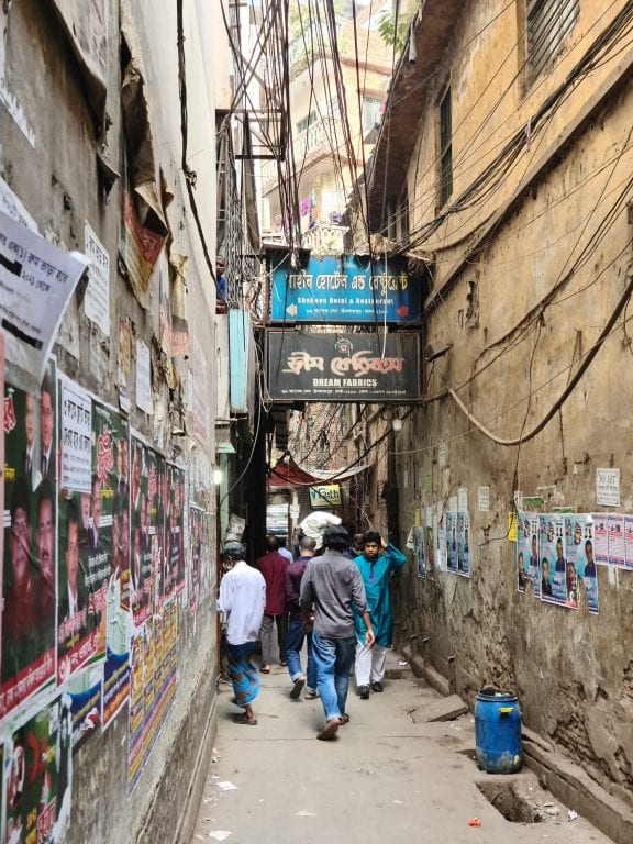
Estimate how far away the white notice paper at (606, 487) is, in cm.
550.8
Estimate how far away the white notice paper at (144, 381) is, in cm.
341.8
